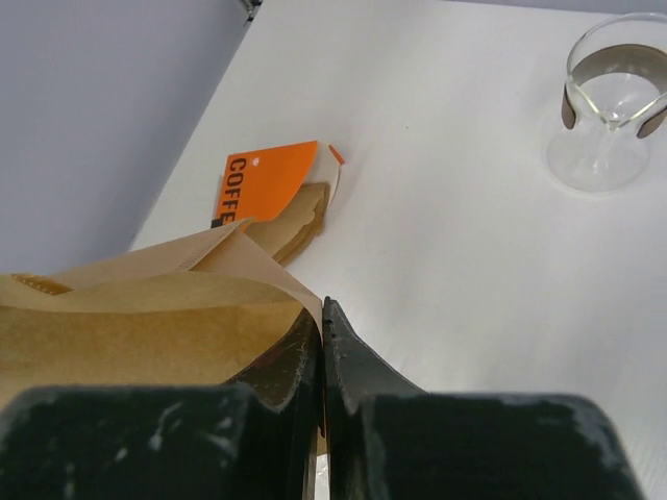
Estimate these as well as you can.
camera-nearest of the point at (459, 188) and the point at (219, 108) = point at (459, 188)
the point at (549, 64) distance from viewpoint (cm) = 42.6
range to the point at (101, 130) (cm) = 58.9
